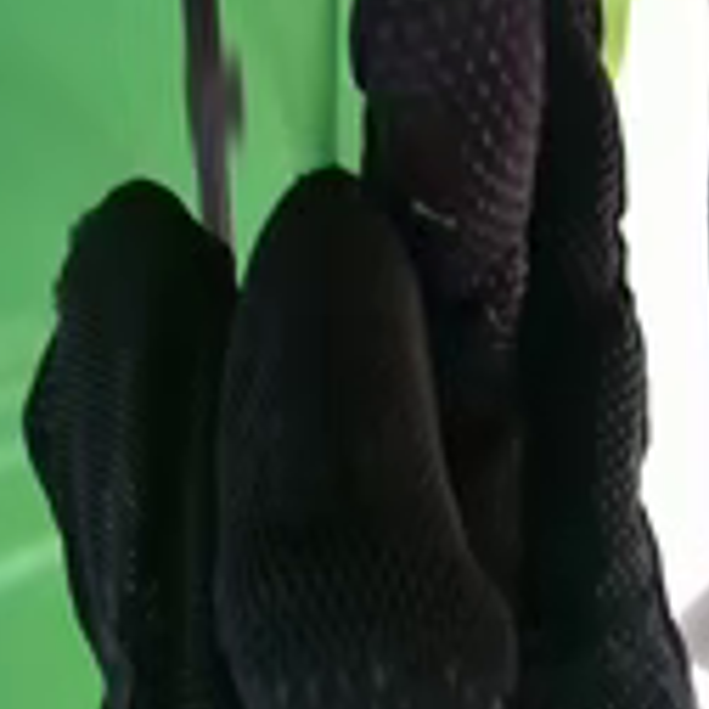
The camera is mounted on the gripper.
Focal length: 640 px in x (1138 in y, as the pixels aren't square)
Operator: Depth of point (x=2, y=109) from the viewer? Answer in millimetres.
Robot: Depth: 1052 mm.
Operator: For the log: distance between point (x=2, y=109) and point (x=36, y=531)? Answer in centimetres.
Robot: It's about 40.9 cm.
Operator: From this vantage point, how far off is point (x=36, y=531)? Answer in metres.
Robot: The depth is 1.135 m.
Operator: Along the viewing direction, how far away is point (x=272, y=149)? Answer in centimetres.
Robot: The depth is 123.9 cm.
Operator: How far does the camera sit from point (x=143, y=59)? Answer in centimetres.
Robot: The depth is 114.1 cm.
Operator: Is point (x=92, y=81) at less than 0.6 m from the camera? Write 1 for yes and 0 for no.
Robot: 0
